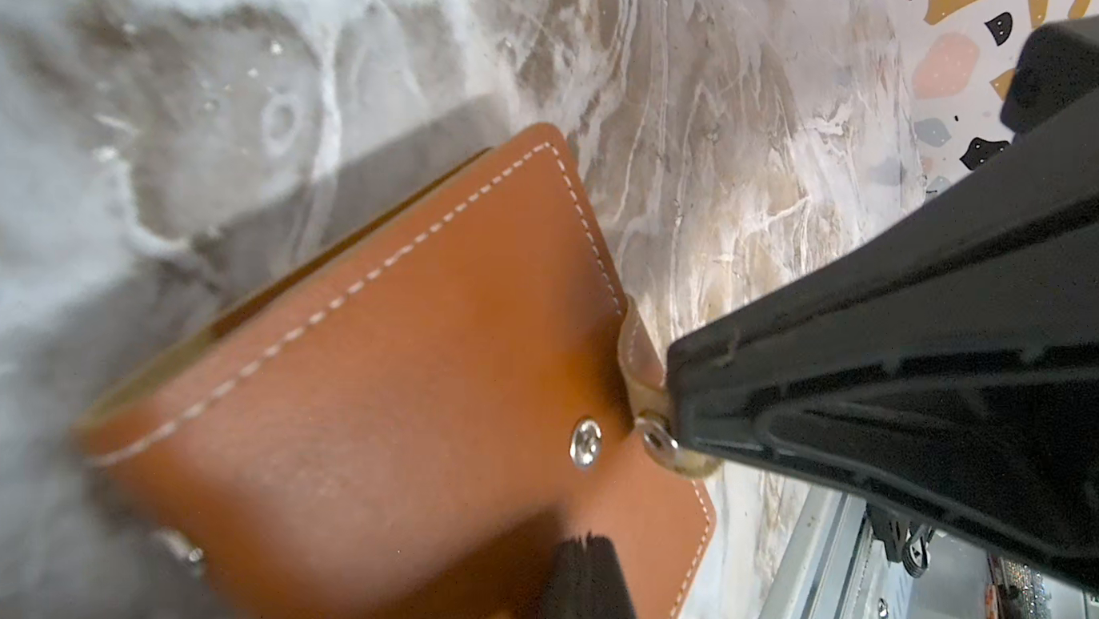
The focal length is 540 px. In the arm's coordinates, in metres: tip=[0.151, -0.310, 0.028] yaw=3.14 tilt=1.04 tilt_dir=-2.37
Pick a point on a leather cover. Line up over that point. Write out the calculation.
Leather cover: at (408, 396)
Where the gripper would land: (517, 547)
Error right in the image ≈ -0.035 m
Error up in the image ≈ 0.029 m
Image right, in the arm's axes = (cos(yaw), sin(yaw)) = (cos(3.14), sin(3.14)) = (-1.000, 0.002)
Image up, in the arm's axes = (-sin(yaw), cos(yaw)) = (-0.002, -1.000)
Move = error right × image right + error up × image up = -0.035 × (-1.000, 0.002) + 0.029 × (-0.002, -1.000) = (0.035, -0.029) m
New position = tip + move = (0.151, -0.310) + (0.035, -0.029) = (0.186, -0.339) m
Length of the move = √(0.035² + (-0.029)²) = 0.045 m
Lined up already (within 0.02 m)? 0.045 ≥ 0.02, so no
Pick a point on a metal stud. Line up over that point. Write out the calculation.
Metal stud: at (585, 443)
Where the gripper would land: (517, 547)
Error right in the image ≈ 0.001 m
Error up in the image ≈ 0.020 m
Image right, in the arm's axes = (cos(yaw), sin(yaw)) = (cos(3.14), sin(3.14)) = (-1.000, 0.002)
Image up, in the arm's axes = (-sin(yaw), cos(yaw)) = (-0.002, -1.000)
Move = error right × image right + error up × image up = 0.001 × (-1.000, 0.002) + 0.020 × (-0.002, -1.000) = (-0.001, -0.020) m
New position = tip + move = (0.151, -0.310) + (-0.001, -0.020) = (0.150, -0.330) m
Length of the move = √((-0.001)² + (-0.020)²) = 0.02002 m
Lined up already (within 0.02 m)? 0.02002 ≥ 0.02, so no
